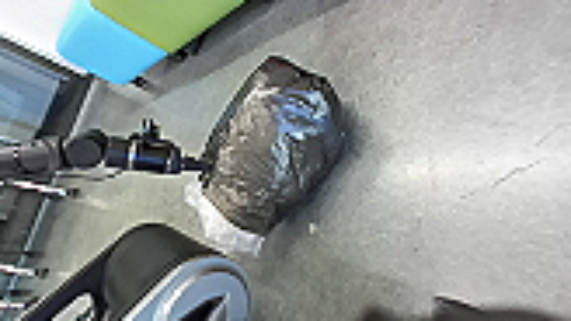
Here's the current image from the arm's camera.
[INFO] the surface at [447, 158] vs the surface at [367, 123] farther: The surface at [367, 123].
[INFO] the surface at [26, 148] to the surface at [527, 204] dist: 0.87 meters.
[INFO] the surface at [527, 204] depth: 0.43 meters.
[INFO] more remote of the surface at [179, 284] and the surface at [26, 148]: The surface at [26, 148].
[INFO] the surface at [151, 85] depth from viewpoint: 1.79 meters.
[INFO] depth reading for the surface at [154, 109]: 1.60 meters.
